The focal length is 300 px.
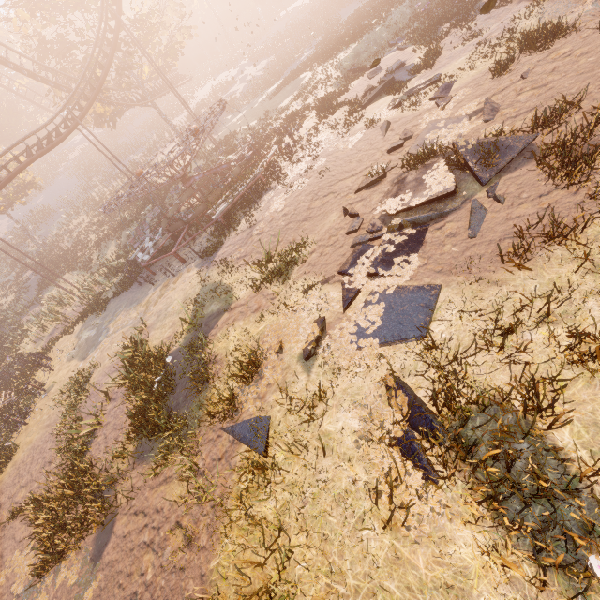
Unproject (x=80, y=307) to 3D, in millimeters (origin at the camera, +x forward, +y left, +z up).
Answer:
(23641, 17324, -554)

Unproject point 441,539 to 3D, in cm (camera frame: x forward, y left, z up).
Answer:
(339, -160, -271)

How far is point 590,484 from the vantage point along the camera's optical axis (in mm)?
3023

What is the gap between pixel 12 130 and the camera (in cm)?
5562

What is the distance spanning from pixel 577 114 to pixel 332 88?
18.0m

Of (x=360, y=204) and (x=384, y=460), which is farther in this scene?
(x=360, y=204)

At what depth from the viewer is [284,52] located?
149 ft

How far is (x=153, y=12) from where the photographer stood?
91.8ft

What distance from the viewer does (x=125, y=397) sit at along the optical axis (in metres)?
10.4

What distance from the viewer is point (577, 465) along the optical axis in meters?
3.37

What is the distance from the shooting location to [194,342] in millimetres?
10031

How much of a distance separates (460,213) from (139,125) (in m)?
71.0

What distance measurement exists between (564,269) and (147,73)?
47.1 meters

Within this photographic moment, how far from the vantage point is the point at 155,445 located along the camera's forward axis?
7.85 metres

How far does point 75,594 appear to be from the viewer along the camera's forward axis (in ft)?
20.4

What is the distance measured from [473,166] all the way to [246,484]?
895 cm

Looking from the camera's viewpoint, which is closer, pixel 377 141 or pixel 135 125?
pixel 377 141

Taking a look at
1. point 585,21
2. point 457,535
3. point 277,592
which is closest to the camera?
point 457,535

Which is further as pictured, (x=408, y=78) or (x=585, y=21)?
(x=408, y=78)

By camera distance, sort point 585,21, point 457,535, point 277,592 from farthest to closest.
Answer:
point 585,21 > point 277,592 > point 457,535

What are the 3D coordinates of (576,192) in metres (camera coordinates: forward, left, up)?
(5.85, -5.38, 2.09)

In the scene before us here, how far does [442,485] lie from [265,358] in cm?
465

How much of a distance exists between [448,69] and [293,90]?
19.2 meters
